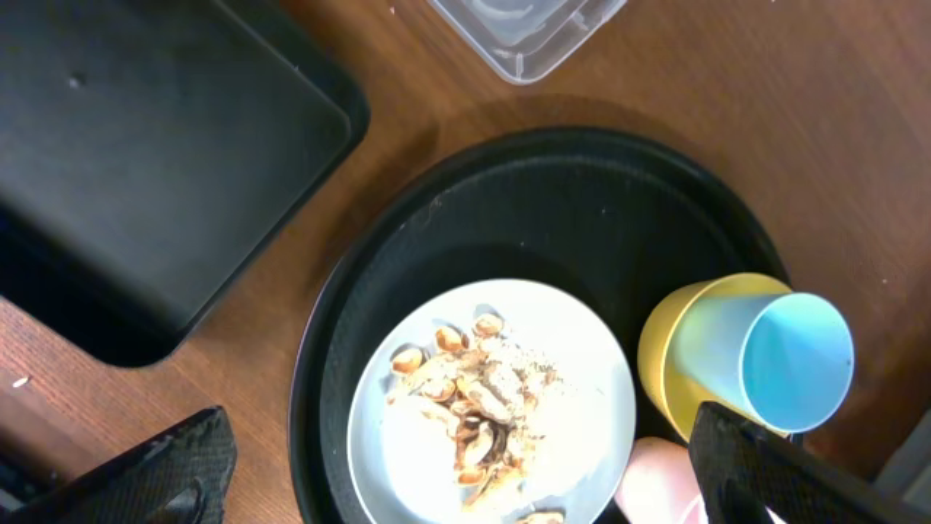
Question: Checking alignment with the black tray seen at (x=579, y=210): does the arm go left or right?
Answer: right

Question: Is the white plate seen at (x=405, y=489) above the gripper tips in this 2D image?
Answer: no

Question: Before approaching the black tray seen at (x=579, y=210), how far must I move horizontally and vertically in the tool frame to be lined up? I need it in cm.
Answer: right: 7.6 centimeters, down: 3.7 centimeters

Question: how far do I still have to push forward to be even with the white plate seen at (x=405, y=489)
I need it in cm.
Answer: 13.4 centimeters

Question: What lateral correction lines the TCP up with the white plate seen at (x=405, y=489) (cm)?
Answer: left: 3.9 centimeters

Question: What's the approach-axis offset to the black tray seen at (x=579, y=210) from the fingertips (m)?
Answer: 0.232 meters

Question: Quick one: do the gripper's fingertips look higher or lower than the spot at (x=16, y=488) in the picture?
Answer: higher

